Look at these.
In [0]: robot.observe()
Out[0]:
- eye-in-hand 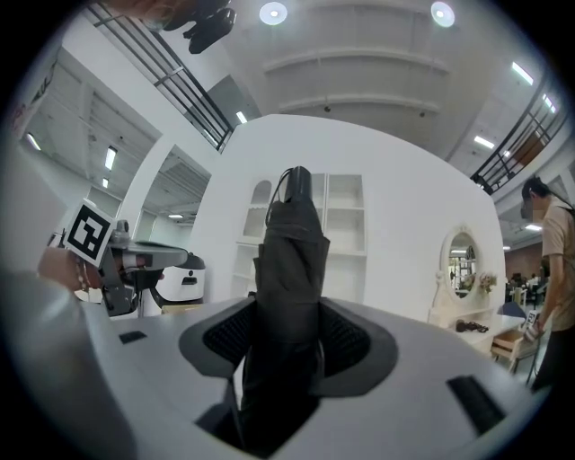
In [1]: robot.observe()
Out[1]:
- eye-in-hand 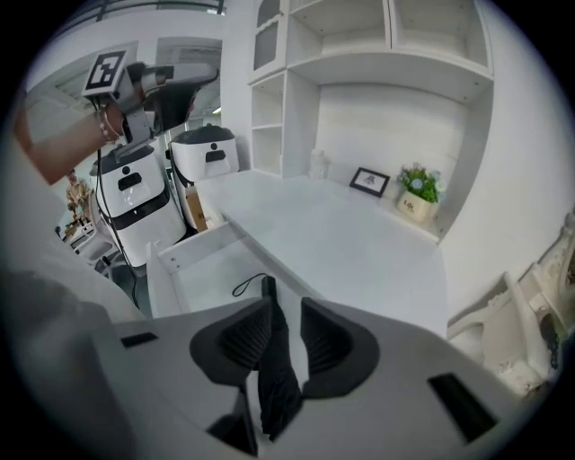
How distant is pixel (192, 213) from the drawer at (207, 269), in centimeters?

Approximately 57.2 centimeters

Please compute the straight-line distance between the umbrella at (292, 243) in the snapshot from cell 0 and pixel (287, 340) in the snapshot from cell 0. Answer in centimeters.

Approximately 7.5 centimeters

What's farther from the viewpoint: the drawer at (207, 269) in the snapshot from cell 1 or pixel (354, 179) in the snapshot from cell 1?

Pixel (354, 179) in the snapshot from cell 1

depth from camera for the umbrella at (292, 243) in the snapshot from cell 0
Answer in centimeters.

Approximately 10.4 centimeters

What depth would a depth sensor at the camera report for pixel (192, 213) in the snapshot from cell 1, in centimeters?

Approximately 73.7 centimeters

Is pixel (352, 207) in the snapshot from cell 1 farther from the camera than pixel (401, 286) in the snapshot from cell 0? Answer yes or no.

No

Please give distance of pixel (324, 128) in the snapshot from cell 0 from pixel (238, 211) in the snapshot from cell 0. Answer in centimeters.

Approximately 158.7 centimeters

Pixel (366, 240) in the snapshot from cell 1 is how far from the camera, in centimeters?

Approximately 29.6 centimeters

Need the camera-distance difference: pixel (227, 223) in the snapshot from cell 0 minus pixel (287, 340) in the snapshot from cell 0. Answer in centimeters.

Approximately 139.8 centimeters

